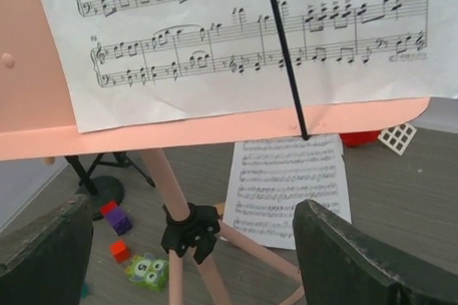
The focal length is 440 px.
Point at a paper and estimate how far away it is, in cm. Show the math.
Pixel: (289, 171)
Endpoints: (227, 199), (346, 188)
Size in the image = √((346 - 227)² + (199 - 188)²) = 120 px
Actual size ≈ 20.9 cm
Distance from the camera = focal length × actual size / size in the image = 440 × 20.9 / 120 = 76.6 cm
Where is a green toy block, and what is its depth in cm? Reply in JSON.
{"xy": [147, 271], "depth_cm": 71.2}
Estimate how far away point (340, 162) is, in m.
0.790
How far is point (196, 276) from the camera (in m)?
0.703
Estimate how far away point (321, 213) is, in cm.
12.4
